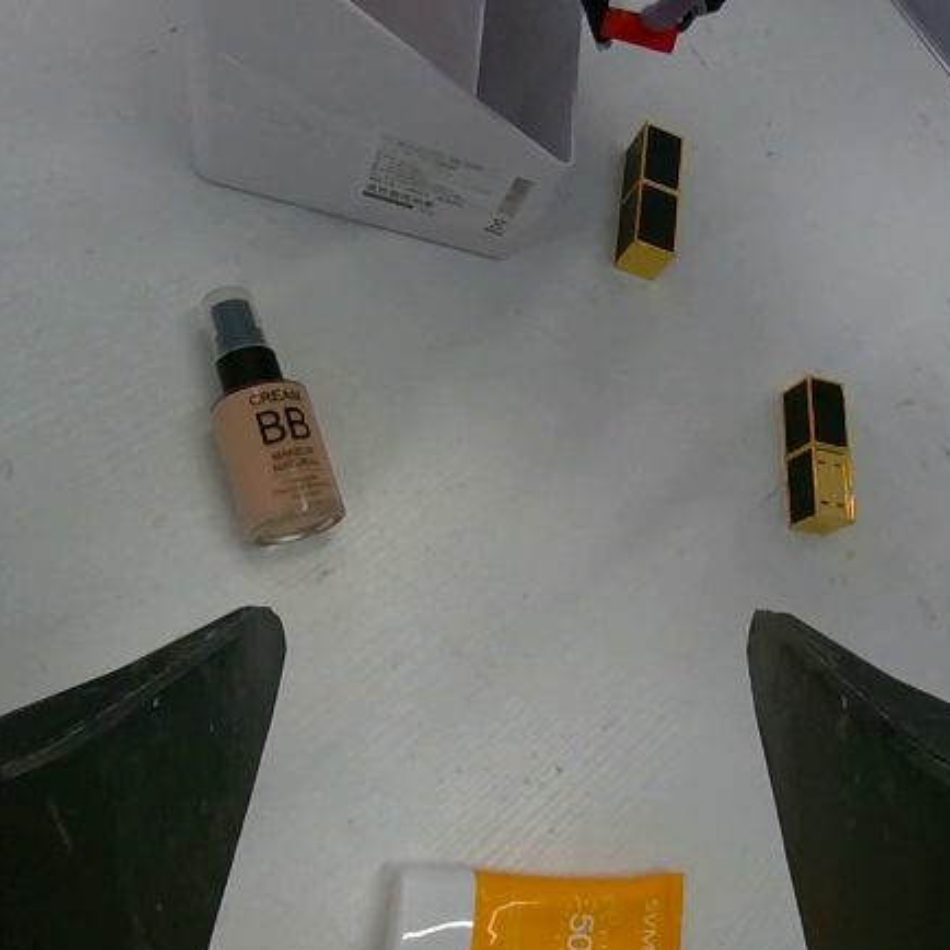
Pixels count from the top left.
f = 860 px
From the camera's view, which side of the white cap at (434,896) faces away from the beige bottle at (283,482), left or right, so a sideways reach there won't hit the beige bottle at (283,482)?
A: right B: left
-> A
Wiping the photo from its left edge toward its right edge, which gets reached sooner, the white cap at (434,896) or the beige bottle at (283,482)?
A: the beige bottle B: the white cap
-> A
